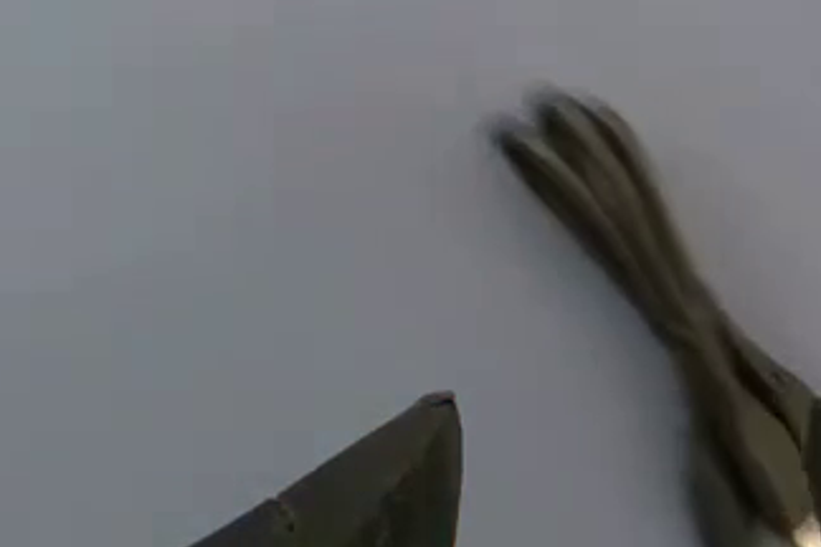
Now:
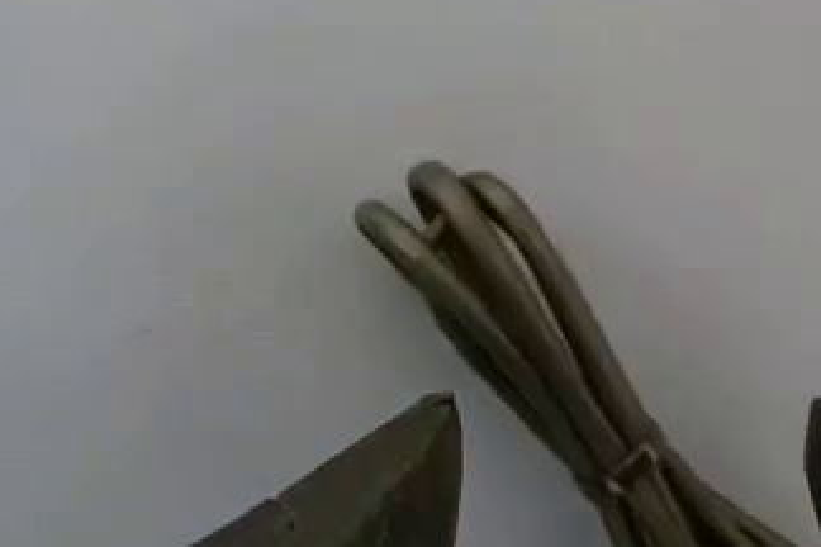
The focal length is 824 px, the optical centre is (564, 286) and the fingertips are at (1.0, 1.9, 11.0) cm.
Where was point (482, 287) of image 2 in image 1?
[593, 186]
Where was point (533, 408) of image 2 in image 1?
[620, 275]
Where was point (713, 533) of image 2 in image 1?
[751, 370]
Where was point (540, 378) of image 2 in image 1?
[628, 252]
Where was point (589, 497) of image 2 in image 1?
[656, 335]
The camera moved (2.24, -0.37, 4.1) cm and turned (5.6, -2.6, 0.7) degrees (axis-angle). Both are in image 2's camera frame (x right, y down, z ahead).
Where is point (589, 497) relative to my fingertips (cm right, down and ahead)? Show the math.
In image 1: (656, 335)
Lens distortion: small
With the camera's turn undone = (656, 335) rotated by (-5.6, 2.6, -0.7) degrees = (696, 416)
Shift in x = 696 − 589 = 107 px
Pixels from centre = 696 − 564 = 132 px
Depth = (focal length × move right − pixels from centre × move ahead) ÷ shift = (824 × 2.24 − 132 × 4.1) ÷ 107 = (1845.76 − 541.2) ÷ 107 = 1304.56 ÷ 107 = 12.2 cm
Right of the camera = (x − centre x) × depth ÷ focal length = (589 − 564) × 12.2 ÷ 824 = 0.4 cm
Down from the camera = (y − centre y) × depth ÷ focal length = (497 − 286) × 12.2 ÷ 824 = 3.1 cm
From the fingertips = (right, down, depth) − fingertips = (0.4, 3.1, 12.2) − (1.0, 1.9, 11.0) = (-0.6, 1.2, 1.2) cm
Between the fingers? maybe
